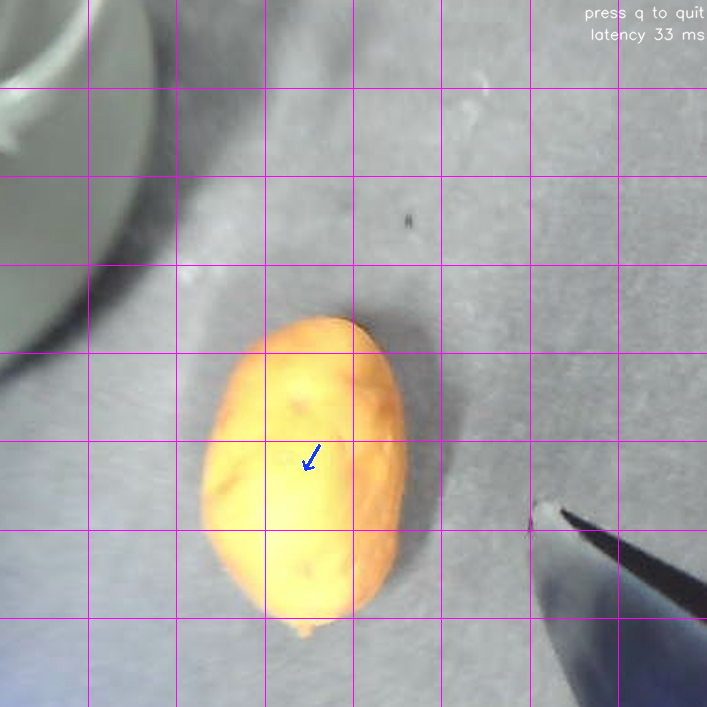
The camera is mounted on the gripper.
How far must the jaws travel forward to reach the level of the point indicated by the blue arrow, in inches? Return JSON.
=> {"estimate_in": 4}
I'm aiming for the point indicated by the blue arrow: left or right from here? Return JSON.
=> {"estimate": "right"}
